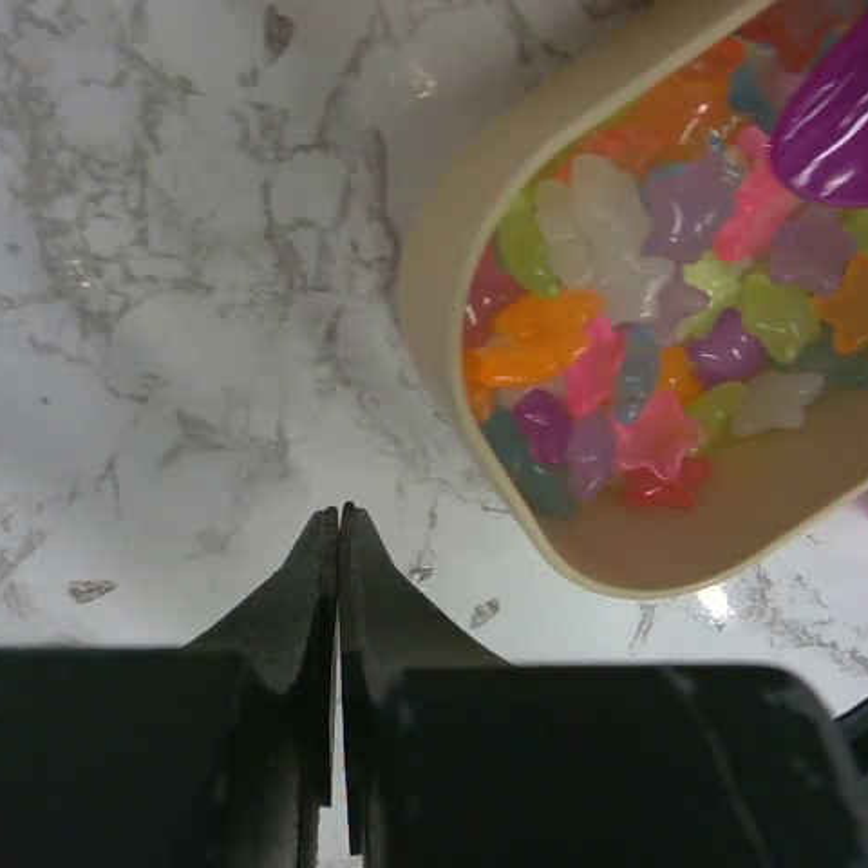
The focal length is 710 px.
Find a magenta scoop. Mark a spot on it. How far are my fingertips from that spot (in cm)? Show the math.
Where the fingertips would meet: pixel (338, 525), depth ≈ 14.9 cm
Magenta scoop: pixel (845, 134), depth ≈ 13.2 cm
Ahead = object depth - fingertip depth = 13.2 - 14.9 = -1.7 cm
Right of the fingertips ≈ 9.5 cm
Down from the fingertips ≈ -7.5 cm
Distance = √(ahead² + right² + down²) = √((-1.7)² + 9.5² + (-7.5)²) = 12.2 cm
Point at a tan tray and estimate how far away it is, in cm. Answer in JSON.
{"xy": [776, 480], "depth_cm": 15.8}
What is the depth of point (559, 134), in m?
0.104
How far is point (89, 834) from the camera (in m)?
0.029
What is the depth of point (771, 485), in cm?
15.8
